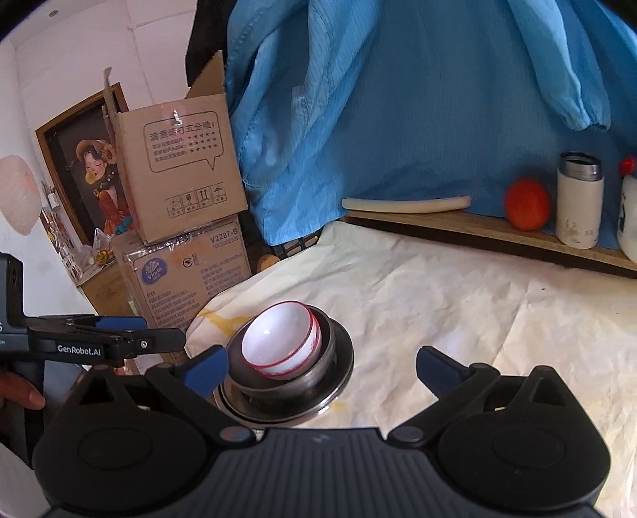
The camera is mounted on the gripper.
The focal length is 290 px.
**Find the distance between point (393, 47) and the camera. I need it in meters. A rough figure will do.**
0.36 meters

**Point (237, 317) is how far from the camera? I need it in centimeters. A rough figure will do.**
45 centimeters

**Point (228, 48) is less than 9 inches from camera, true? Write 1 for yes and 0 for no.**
0

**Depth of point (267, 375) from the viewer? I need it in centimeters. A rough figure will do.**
28 centimeters

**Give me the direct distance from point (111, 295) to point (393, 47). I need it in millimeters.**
2393 millimeters

